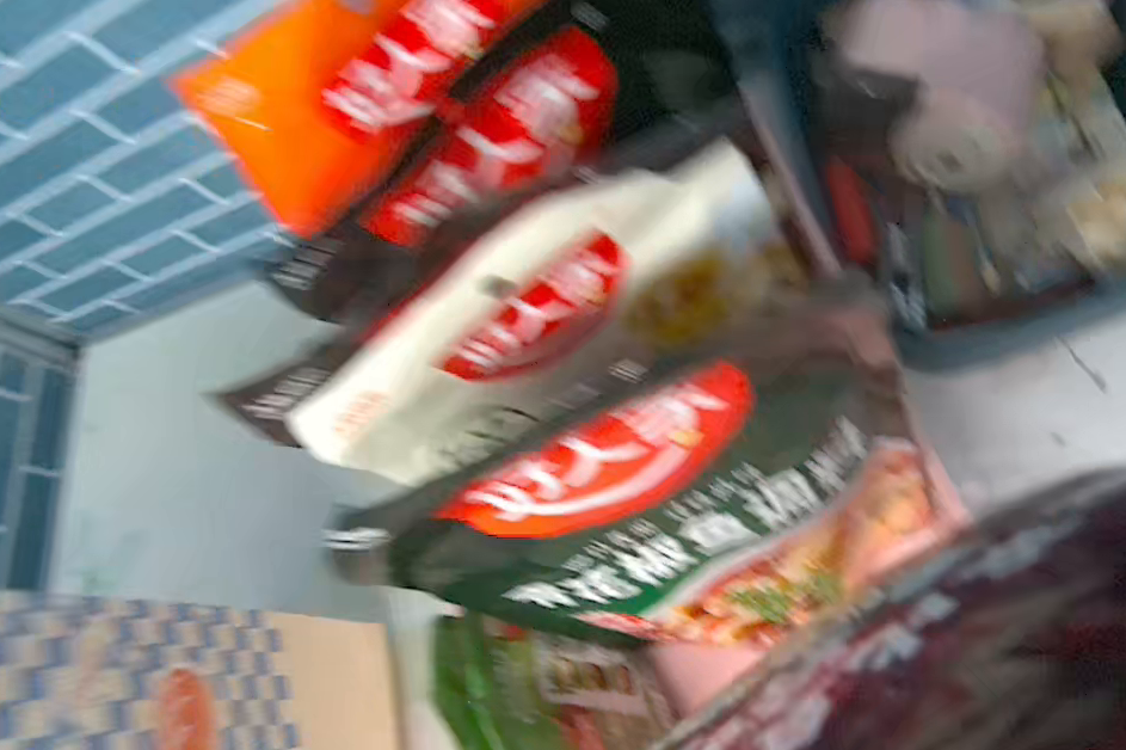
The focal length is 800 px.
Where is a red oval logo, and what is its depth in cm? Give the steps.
Pixel: (631, 460)
Opposite edges: (481, 533), (752, 398)
Size in pixels = √((752 - 481)² + (533 - 398)²) = 303 px
Real size ≈ 10.2 cm
Distance from the camera = focal length × real size / size in pixels = 800 × 10.2 / 303 = 26.9 cm
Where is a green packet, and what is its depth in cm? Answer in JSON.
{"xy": [567, 704], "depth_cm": 37.6}
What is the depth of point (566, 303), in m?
0.294
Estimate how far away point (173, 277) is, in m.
0.755
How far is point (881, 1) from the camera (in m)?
0.392
